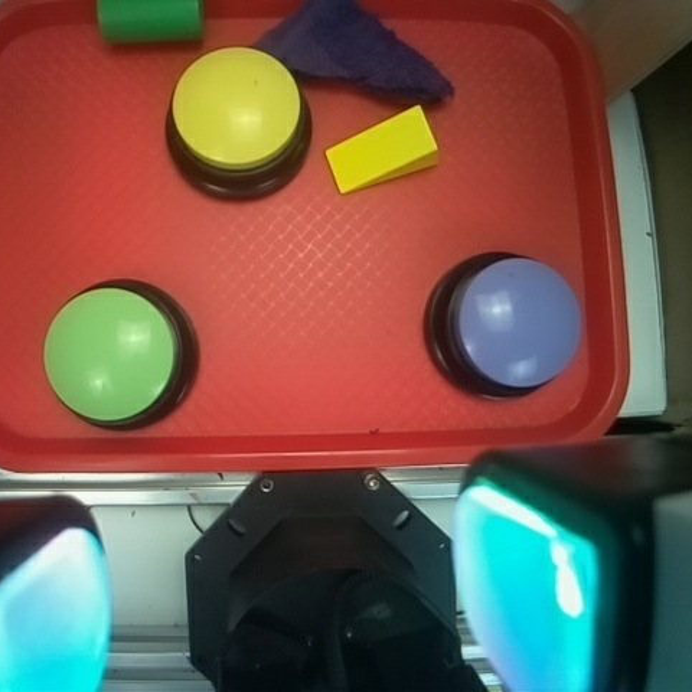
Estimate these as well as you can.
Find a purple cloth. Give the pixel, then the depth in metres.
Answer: <352, 42>, 0.285 m
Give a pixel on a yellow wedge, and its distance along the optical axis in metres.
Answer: <385, 149>, 0.279 m
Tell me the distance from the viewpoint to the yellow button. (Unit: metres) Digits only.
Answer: 0.251
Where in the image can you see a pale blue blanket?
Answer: not in frame
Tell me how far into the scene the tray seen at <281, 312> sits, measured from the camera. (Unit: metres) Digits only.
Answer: 0.283
